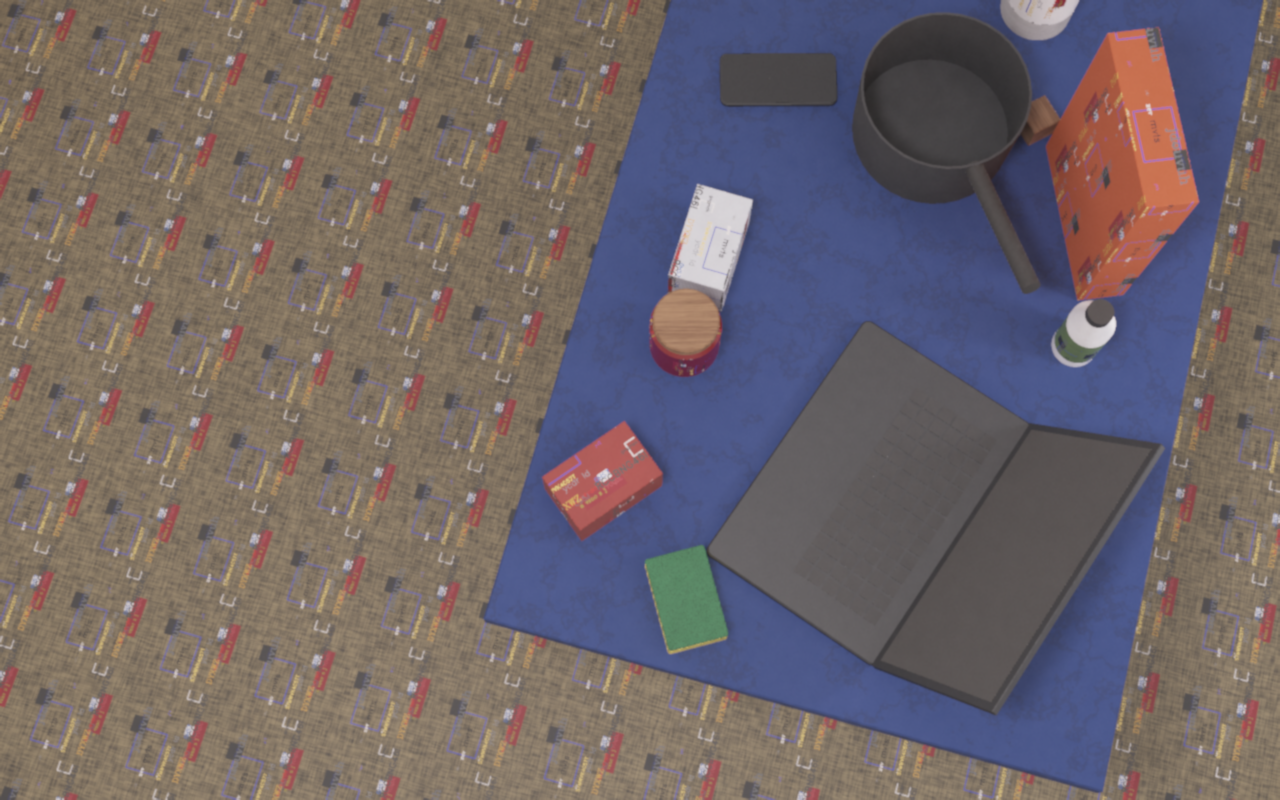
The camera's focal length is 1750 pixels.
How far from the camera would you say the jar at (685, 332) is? roughly 1.98 m
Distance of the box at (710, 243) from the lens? roughly 2.03 m
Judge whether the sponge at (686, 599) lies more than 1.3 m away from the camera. yes
